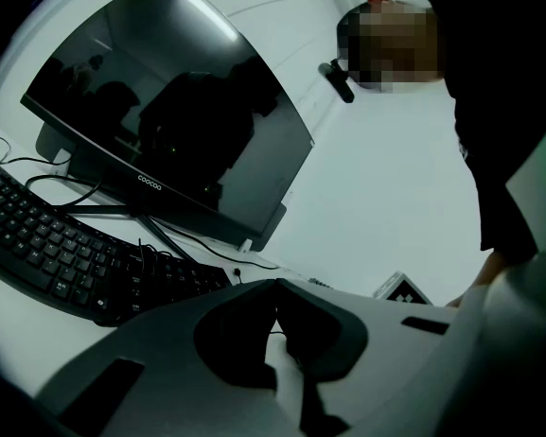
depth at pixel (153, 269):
5.9 inches
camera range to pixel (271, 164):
14.0 inches
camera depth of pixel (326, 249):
30.4 inches
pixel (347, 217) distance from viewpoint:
30.1 inches
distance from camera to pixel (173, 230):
11.3 inches
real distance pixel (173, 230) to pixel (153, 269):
6.3 inches
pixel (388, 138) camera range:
29.1 inches
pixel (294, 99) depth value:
23.3 inches
